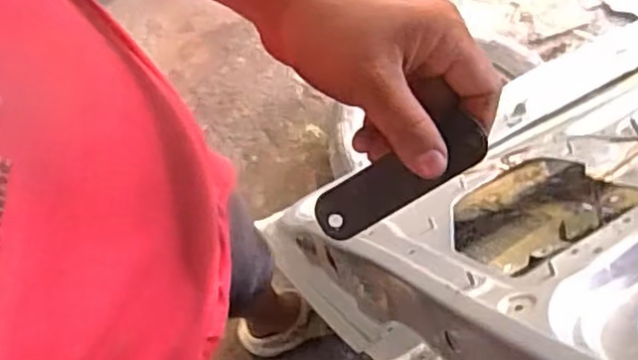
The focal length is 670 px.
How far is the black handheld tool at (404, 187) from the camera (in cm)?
38.3
